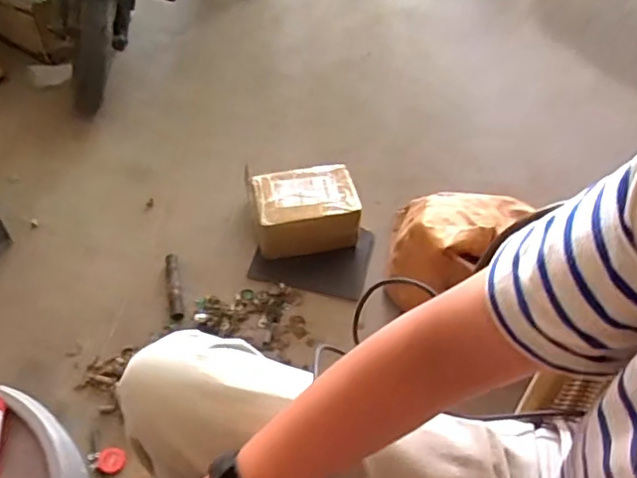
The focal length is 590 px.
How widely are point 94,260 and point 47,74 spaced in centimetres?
66.7

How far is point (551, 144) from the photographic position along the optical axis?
1.618 m

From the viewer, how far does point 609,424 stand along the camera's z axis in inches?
10.84

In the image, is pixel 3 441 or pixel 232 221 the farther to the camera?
pixel 232 221

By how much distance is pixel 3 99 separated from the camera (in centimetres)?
135.9

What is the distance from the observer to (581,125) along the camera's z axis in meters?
1.603

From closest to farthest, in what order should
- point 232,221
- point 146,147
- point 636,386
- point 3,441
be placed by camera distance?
1. point 636,386
2. point 3,441
3. point 232,221
4. point 146,147

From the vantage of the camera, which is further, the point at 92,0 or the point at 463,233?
the point at 92,0

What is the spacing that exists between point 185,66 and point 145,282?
627mm

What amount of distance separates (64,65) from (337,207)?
904 millimetres

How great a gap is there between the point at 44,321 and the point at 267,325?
0.415m

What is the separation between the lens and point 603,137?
1602 millimetres

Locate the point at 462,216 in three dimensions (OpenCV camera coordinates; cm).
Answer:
(25.5, -3.9, 106.4)

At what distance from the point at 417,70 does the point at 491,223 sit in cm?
64.1

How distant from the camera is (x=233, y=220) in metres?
1.195

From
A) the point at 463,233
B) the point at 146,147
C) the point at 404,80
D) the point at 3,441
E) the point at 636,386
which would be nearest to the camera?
the point at 636,386

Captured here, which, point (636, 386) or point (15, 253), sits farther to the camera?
point (15, 253)

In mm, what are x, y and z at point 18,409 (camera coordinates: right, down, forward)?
(-310, 176, 578)

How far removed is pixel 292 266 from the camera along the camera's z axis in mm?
1158

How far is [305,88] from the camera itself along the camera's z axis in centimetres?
158.2

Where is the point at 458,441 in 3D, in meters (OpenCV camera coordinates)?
(0.114, 0.167, 0.481)

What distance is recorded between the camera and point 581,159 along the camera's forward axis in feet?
5.270

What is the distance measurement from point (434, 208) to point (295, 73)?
71.1 centimetres
